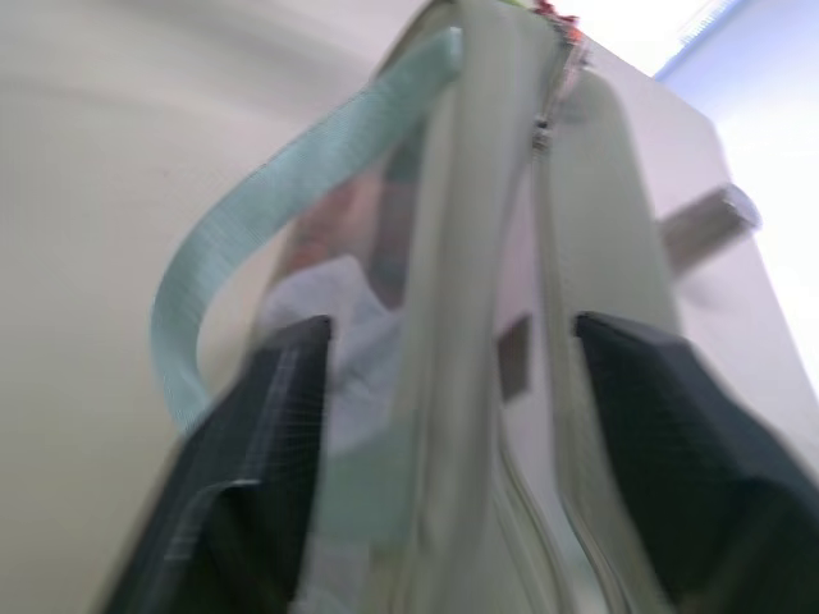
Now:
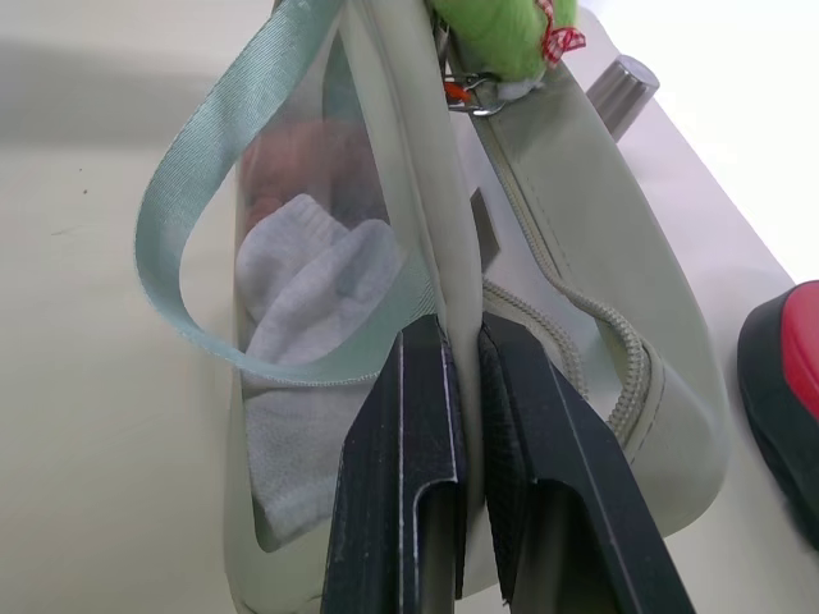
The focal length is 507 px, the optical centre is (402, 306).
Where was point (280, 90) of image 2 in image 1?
[354, 162]
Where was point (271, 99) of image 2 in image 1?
[342, 168]
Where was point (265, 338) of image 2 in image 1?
hidden
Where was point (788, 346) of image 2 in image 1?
out of view
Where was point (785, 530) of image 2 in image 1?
out of view
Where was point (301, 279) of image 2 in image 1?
hidden
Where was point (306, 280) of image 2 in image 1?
hidden
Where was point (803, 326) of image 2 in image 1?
out of view
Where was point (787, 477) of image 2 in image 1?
out of view
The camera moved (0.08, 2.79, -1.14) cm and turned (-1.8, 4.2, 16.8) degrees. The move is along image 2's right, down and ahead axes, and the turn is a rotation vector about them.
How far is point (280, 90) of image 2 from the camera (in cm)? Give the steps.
Same point in image 1: (354, 162)
Lens distortion: small
Corrected for the turn = (354, 162) rotated by (1.8, -4.2, -16.8) degrees = (273, 169)
Shift in y = 169 - 90 = 79 px
Pixels from centre = 169 - 306 = -137 px
Depth = (focal length × move down - pixels from centre × move ahead) / shift = (507 × 2.79 - (-137) × (-1.14)) / 79 = (1414.53 - 156.18) / 79 = 1258.35 / 79 = 15.9 cm
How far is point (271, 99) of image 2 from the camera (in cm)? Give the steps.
Same point in image 1: (342, 168)
Lens distortion: small
Corrected for the turn = (342, 168) rotated by (1.8, -4.2, -16.8) degrees = (263, 178)
Shift in y = 178 - 99 = 79 px
Pixels from centre = 178 - 306 = -128 px
Depth = (focal length × move down - pixels from centre × move ahead) / shift = (507 × 2.79 - (-128) × (-1.14)) / 79 = (1414.53 - 145.92) / 79 = 1268.61 / 79 = 16.1 cm
